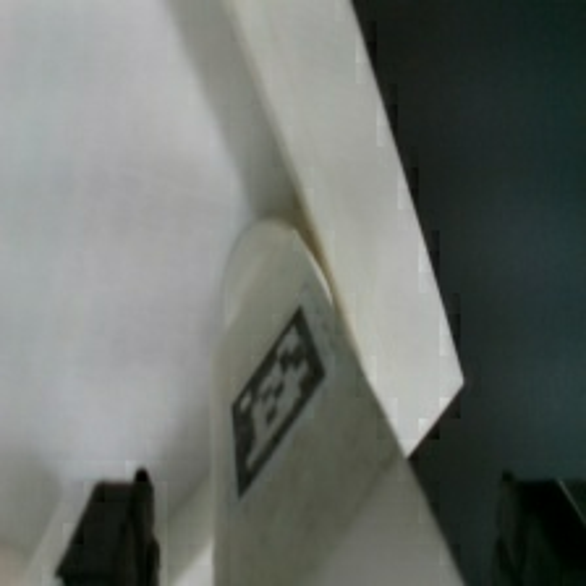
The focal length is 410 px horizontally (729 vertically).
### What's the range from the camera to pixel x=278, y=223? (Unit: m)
0.136m

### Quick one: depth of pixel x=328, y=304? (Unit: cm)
8.2cm

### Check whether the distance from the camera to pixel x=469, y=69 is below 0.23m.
yep

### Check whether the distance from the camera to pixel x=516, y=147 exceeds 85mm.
yep

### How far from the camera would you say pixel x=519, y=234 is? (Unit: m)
0.163m

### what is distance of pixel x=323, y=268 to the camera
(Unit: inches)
4.9in

